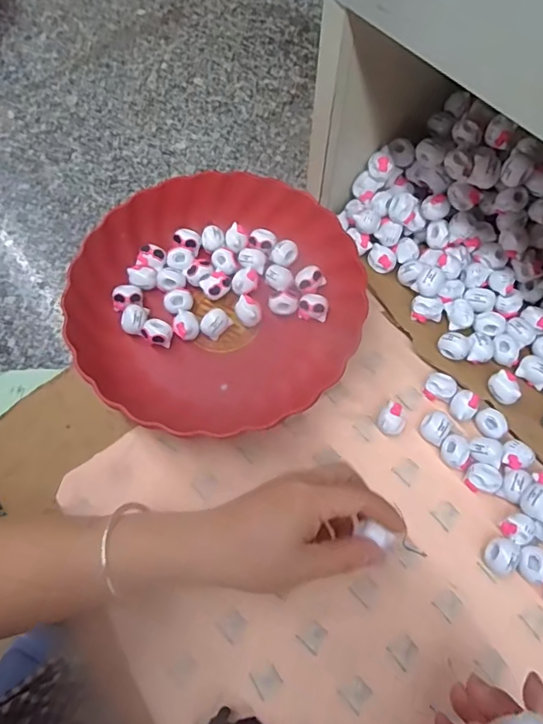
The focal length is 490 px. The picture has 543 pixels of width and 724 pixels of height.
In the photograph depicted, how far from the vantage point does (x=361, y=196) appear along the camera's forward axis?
0.44m

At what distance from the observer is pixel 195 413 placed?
1.328ft

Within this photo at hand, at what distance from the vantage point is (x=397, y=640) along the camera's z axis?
344 mm

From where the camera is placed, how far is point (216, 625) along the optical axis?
0.35 m

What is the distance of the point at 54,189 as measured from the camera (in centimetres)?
51.5

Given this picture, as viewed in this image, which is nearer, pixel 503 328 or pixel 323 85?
pixel 323 85

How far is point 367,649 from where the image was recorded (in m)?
0.34

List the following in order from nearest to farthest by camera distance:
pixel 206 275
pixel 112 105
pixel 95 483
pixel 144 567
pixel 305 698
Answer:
pixel 144 567 → pixel 305 698 → pixel 95 483 → pixel 206 275 → pixel 112 105

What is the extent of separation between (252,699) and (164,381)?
0.24 m

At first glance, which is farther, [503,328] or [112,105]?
[112,105]

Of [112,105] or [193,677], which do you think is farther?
[112,105]

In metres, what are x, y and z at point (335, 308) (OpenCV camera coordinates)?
(0.055, -0.046, 0.423)

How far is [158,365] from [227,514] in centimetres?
16.8

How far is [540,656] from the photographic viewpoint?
0.34 metres

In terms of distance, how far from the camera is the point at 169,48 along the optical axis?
23.53 inches

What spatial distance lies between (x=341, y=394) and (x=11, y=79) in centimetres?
53.8

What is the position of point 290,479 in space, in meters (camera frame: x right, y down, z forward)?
(0.012, 0.075, 0.314)

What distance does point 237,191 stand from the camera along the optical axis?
457mm

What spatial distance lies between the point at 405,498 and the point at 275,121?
0.42 metres

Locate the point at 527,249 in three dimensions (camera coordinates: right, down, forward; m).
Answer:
(0.215, -0.094, 0.412)

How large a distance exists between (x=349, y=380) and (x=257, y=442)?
9.4 cm

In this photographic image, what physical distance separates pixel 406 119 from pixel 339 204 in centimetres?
10.1

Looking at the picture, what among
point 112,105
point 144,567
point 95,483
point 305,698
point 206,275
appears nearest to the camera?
point 144,567
